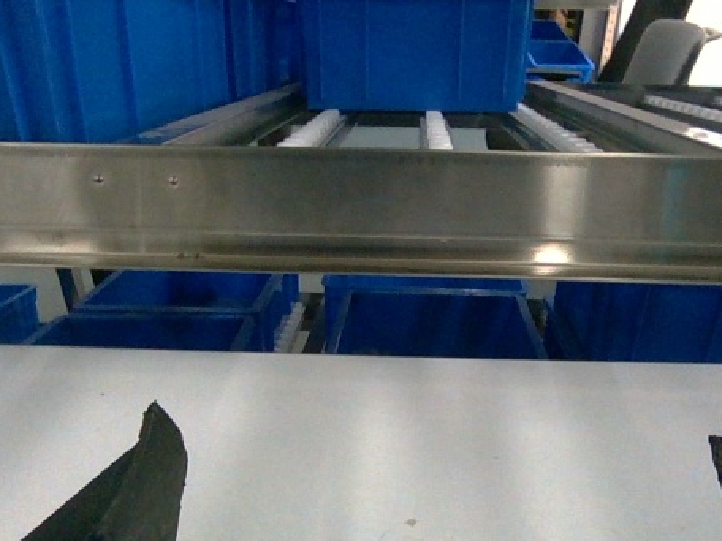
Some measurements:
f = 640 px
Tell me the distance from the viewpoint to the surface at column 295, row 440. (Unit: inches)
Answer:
18.5in
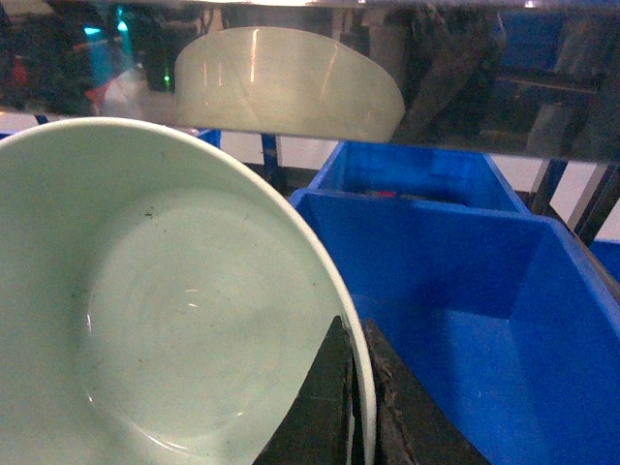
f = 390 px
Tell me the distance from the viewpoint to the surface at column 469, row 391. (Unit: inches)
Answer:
18.9in
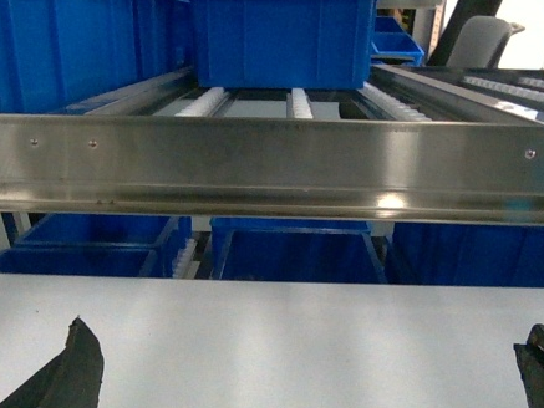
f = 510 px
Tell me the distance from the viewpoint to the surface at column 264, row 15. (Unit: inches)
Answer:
35.4in
